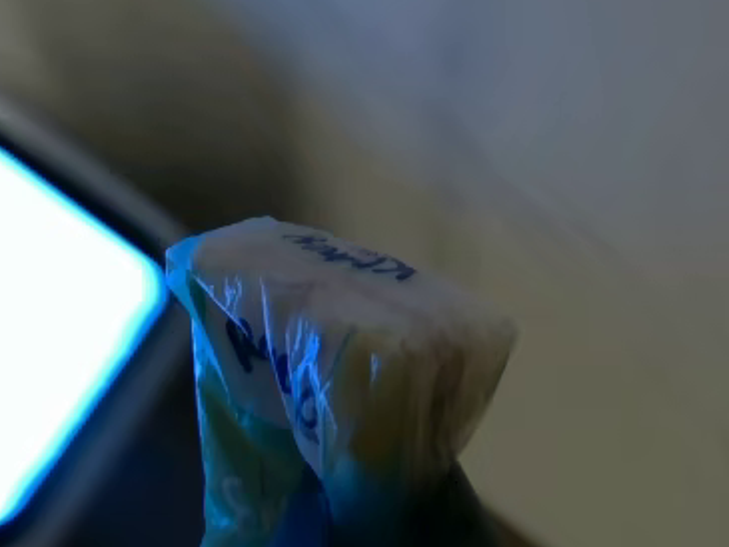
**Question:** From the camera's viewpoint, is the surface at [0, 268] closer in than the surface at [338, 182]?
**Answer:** yes

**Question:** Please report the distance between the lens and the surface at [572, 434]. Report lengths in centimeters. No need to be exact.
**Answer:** roughly 28 cm

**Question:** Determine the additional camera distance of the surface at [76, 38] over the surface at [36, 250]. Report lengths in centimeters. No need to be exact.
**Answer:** roughly 3 cm

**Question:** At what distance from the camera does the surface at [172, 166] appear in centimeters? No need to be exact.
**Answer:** roughly 21 cm

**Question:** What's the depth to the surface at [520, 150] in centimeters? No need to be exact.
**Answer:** roughly 17 cm

